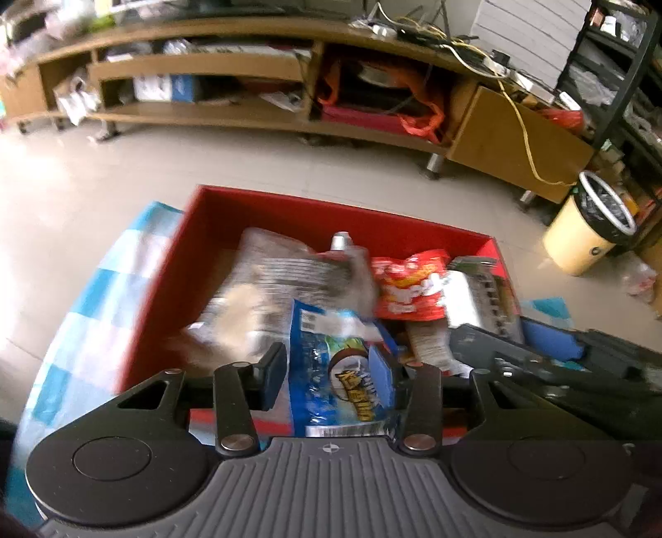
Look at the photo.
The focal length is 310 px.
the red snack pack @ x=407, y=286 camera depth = 25.9 centimetres.
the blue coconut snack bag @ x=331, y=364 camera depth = 16.6 centimetres.
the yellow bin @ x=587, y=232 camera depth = 67.7 centimetres.
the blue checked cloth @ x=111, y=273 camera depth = 25.2 centimetres.
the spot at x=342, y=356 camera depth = 17.0 centimetres.
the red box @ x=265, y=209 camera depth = 25.6 centimetres.
